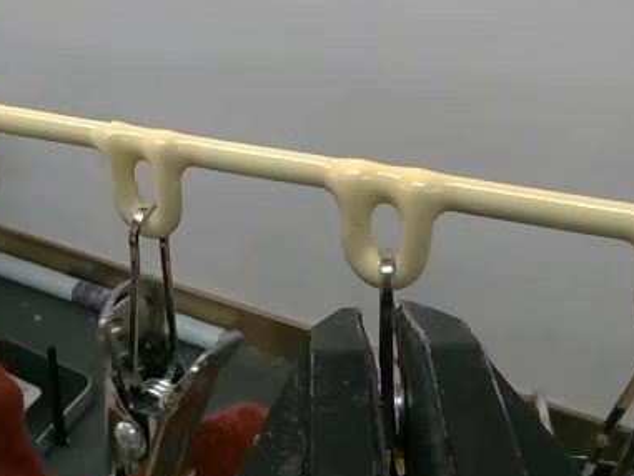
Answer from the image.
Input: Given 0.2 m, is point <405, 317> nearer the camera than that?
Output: yes
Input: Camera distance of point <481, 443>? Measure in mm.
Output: 66 mm
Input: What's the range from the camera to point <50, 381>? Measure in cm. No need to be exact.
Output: 93 cm
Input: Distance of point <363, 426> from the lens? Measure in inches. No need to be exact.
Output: 3 in
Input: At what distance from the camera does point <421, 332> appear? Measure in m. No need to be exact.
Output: 0.09 m
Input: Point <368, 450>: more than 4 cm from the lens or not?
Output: yes
